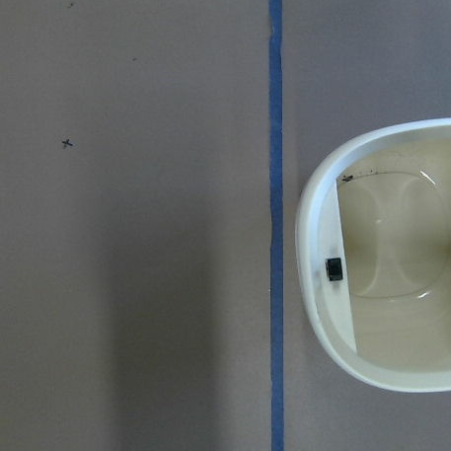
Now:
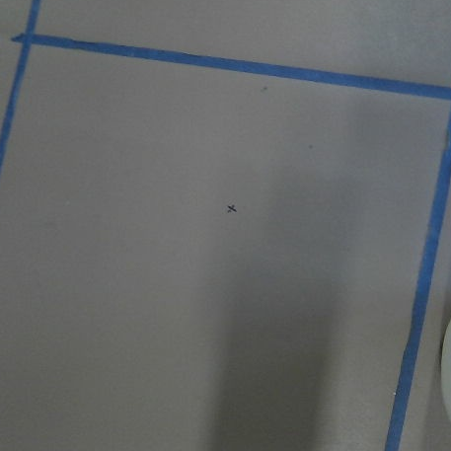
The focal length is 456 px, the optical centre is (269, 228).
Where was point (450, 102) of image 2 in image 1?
out of view
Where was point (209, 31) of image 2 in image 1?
out of view
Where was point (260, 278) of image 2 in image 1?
[114, 209]
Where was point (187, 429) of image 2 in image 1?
[78, 376]
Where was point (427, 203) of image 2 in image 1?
[264, 96]
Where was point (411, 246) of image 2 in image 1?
[256, 143]
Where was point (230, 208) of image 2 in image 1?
[65, 143]
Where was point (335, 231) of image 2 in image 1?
[179, 144]
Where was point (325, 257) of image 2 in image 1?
[175, 172]
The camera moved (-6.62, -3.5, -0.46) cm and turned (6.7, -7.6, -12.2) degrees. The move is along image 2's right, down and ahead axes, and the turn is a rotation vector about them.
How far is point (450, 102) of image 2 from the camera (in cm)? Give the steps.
In image 1: out of view, so can't triangulate
Estimated depth ≈ 36.9 cm
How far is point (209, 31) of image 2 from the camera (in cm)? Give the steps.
In image 1: out of view, so can't triangulate
Estimated depth ≈ 41.1 cm
